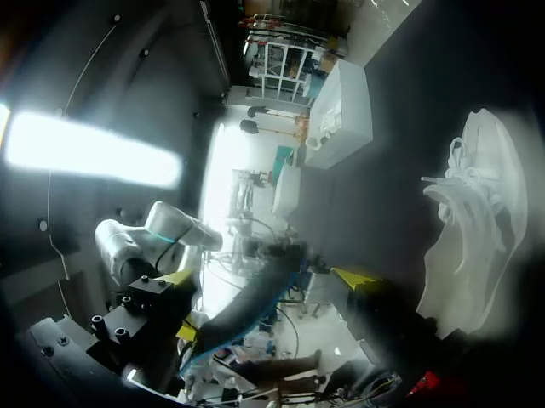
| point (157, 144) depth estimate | 304 centimetres |
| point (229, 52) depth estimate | 369 centimetres |
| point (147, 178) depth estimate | 193 centimetres |
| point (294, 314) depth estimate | 313 centimetres |
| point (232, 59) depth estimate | 409 centimetres |
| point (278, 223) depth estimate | 456 centimetres |
